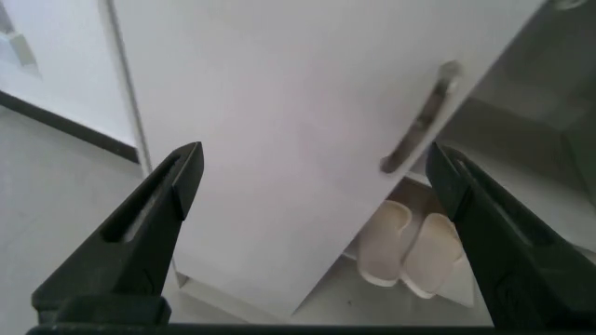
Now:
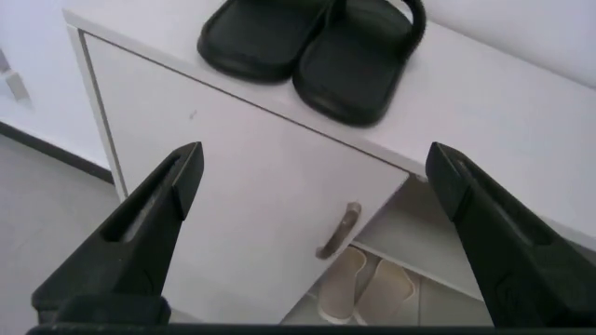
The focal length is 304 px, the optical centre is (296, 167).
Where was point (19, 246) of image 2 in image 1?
[34, 227]
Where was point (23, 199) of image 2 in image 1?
[37, 182]
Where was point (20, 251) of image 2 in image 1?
[35, 233]
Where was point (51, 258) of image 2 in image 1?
[67, 239]
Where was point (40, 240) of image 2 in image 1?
[55, 221]
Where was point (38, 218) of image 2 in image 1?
[53, 200]
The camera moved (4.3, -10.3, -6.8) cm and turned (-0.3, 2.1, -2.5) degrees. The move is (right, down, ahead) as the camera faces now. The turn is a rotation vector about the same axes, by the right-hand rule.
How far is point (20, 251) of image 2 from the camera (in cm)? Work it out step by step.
In image 1: (35, 233)
Lens distortion: small
Without the rotation = (35, 233) rotated by (0.3, -2.1, 2.5) degrees = (13, 221)
Disparity in y = 221 - 251 = -30 px
Pixels from centre = 221 - 167 = 54 px
Depth = (focal length × move down - pixels from centre × move ahead) / disparity = (304 × (-10.3) - 54 × (-6.8)) / (-30) = (-3131.2 - (-367.2)) / (-30) = -2764 / (-30) = 92.1 cm
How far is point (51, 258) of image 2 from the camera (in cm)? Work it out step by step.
In image 1: (67, 239)
Lens distortion: small
Without the rotation = (67, 239) rotated by (0.3, -2.1, 2.5) degrees = (46, 229)
Disparity in y = 229 - 258 = -29 px
Pixels from centre = 229 - 167 = 62 px
Depth = (focal length × move down - pixels from centre × move ahead) / disparity = (304 × (-10.3) - 62 × (-6.8)) / (-29) = (-3131.2 - (-421.6)) / (-29) = -2709.6 / (-29) = 93.4 cm
